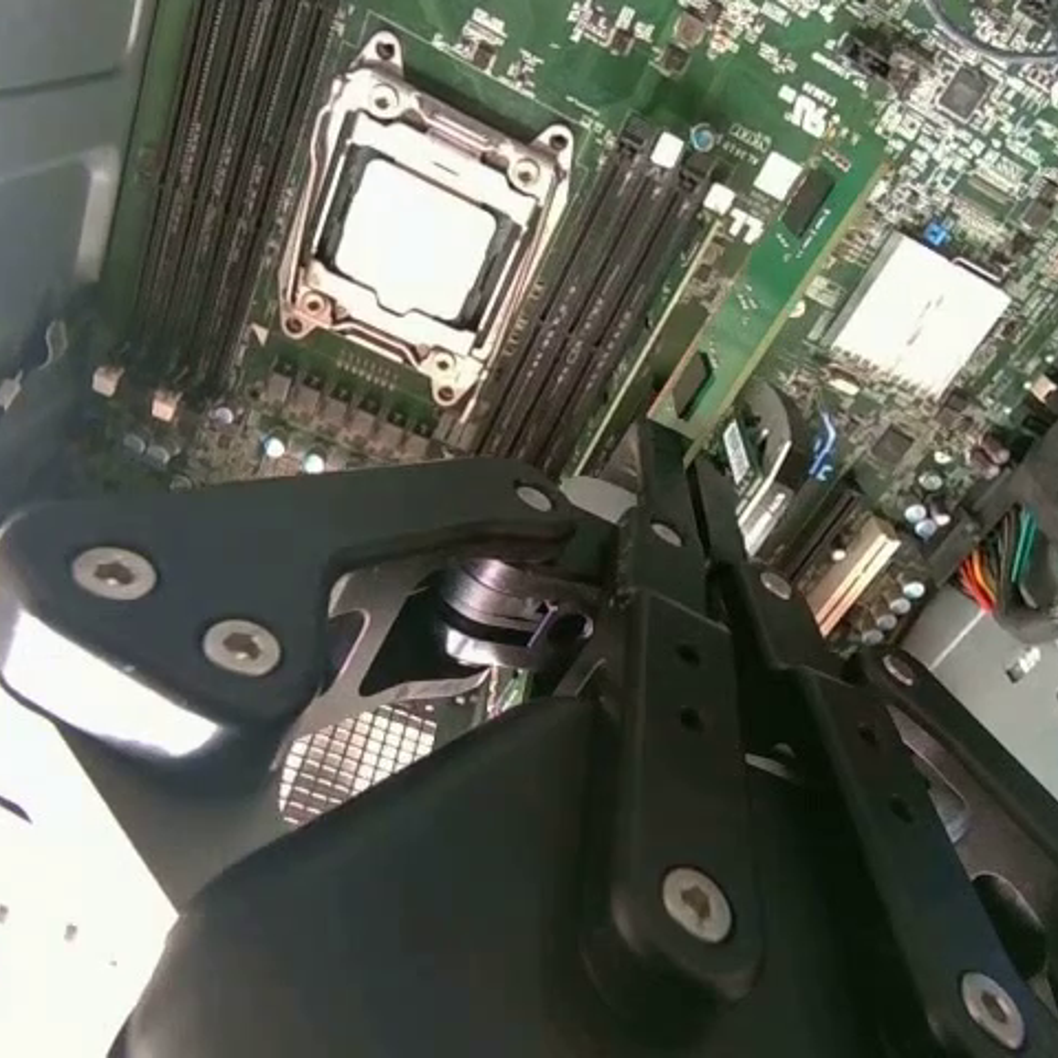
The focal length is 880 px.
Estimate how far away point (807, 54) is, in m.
0.26
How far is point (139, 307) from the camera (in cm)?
29.5
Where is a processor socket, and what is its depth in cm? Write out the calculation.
Pixel: (426, 221)
Endpoints: (357, 343), (464, 116)
Apparent size = √((464 − 357)² + (343 − 116)²) = 251 px
Physical size ≈ 8.2 cm
Depth = focal length × physical size ÷ apparent size = 880 × 8.2 ÷ 251 = 28.7 cm
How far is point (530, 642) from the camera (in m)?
0.12
